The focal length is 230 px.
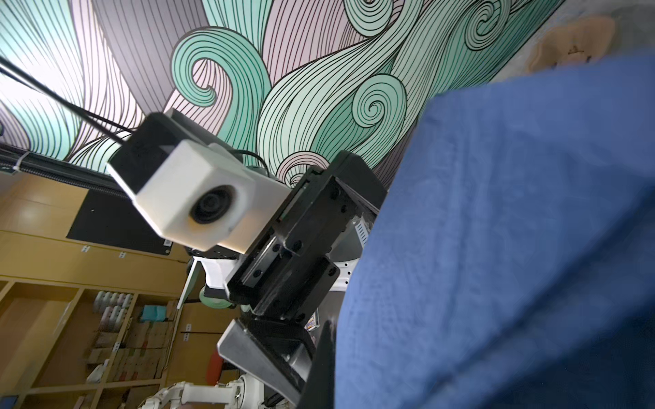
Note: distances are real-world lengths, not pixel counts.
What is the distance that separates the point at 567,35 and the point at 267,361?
2.164 feet

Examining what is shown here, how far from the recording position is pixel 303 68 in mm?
513

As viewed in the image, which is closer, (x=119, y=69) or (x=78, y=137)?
(x=119, y=69)

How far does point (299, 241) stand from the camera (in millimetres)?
151

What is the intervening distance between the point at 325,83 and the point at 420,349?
562 mm

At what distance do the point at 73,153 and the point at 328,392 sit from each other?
74.8 cm

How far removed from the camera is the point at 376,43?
0.52 metres

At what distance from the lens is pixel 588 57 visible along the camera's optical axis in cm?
39.0

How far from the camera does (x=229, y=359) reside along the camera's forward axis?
78 millimetres

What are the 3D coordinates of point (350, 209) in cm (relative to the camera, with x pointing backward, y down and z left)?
(-17.6, 0.6, -1.1)

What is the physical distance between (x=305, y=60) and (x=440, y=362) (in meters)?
0.56

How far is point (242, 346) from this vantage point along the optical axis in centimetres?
12.4

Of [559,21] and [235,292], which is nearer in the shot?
[235,292]

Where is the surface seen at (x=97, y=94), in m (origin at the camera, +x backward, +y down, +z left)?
(-0.454, -0.197, 0.474)

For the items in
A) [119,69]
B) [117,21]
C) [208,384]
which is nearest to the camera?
[208,384]

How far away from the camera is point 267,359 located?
0.12 metres

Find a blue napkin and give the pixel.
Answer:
(514, 230)

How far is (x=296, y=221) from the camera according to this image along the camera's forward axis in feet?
0.47
